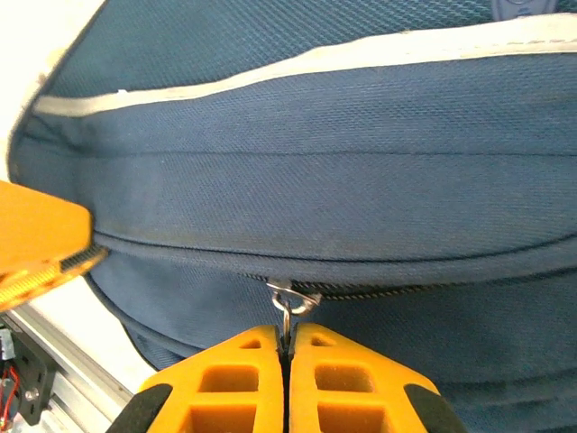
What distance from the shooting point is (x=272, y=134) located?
0.139 m

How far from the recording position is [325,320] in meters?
0.144

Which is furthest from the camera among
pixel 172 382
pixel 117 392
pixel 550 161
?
pixel 117 392

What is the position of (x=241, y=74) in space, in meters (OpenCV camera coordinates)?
(-0.019, -0.060, 0.151)

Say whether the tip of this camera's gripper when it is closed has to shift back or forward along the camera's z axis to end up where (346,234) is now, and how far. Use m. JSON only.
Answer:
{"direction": "forward", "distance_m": 0.027}

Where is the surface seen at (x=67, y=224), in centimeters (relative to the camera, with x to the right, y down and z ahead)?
(-7.9, 0.4, 12.6)

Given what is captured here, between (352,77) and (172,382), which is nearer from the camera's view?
(172,382)

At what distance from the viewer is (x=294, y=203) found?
0.132 metres

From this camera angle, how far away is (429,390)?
61mm

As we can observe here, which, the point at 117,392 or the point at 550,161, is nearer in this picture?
the point at 550,161

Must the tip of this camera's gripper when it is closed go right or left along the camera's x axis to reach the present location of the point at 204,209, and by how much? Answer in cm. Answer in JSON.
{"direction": "left", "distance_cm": 3.5}

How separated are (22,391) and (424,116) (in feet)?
1.557

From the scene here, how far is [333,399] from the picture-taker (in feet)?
0.193

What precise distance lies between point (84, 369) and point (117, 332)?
0.218 feet

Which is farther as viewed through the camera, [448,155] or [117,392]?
[117,392]

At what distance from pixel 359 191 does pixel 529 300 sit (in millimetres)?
68

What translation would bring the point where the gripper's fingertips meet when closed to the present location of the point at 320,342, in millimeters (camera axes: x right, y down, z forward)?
(7, -4, -12)

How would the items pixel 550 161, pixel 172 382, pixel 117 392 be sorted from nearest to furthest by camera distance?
pixel 172 382
pixel 550 161
pixel 117 392

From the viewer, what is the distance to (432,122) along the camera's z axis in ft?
0.378

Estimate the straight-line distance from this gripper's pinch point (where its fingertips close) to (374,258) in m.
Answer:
0.041

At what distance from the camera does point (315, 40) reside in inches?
5.29

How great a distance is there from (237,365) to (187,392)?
0.013m

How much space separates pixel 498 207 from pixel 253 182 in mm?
86

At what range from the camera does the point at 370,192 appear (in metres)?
0.121

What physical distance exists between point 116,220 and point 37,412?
36.6 centimetres

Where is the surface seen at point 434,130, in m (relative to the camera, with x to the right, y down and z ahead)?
(0.048, -0.027, 0.116)

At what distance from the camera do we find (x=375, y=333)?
139 mm
